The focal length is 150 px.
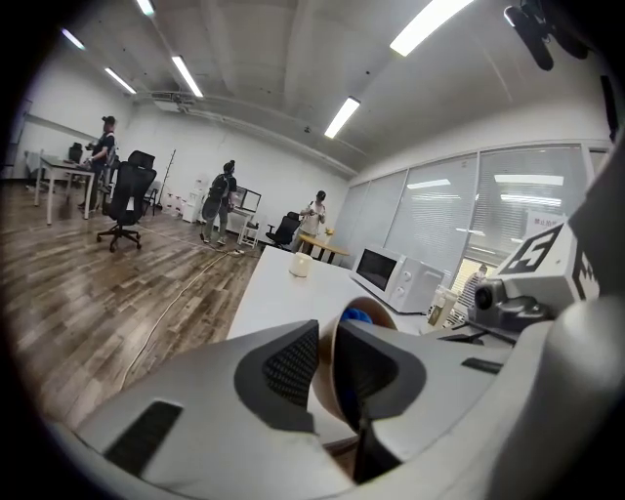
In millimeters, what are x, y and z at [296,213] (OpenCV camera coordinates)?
(-640, -790, 3573)

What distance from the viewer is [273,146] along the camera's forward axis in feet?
10.887

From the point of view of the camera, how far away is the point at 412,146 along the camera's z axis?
2.013 meters

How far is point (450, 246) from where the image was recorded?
1.174 metres

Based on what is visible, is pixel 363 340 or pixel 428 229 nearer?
pixel 363 340

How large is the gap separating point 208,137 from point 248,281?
3969mm

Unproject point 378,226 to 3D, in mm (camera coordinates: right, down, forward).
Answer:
(931, -315, 2340)

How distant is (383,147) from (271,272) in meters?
3.648

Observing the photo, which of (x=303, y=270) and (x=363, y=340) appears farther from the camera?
(x=303, y=270)

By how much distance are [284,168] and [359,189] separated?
199.9 cm

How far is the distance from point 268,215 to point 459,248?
146.62 inches

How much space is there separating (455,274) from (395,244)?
88.7cm

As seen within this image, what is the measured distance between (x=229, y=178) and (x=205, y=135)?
2147 millimetres

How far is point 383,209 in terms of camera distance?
2.349 meters

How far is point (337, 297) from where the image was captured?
1.848 ft

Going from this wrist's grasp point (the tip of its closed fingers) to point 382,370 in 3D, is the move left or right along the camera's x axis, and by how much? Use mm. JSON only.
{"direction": "right", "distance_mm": 20}

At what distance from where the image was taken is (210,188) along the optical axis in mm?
2318

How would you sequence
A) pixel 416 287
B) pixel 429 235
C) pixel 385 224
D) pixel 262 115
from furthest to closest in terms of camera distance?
pixel 262 115
pixel 385 224
pixel 429 235
pixel 416 287

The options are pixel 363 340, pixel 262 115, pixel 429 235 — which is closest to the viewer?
pixel 363 340

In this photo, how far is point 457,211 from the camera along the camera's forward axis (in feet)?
3.857

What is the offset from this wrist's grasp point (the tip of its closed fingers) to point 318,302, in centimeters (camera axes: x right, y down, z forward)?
(-1.9, 13.9, 36.5)

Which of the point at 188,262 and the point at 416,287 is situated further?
the point at 188,262

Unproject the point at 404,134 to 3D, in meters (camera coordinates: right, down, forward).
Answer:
(1.639, -2.207, 2.281)

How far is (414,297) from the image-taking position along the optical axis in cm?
57.3

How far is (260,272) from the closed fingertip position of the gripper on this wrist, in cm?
48.0

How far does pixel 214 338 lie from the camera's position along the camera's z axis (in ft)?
2.703

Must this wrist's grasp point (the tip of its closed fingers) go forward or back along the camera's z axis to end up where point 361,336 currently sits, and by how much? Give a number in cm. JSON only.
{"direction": "back", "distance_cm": 3.2}
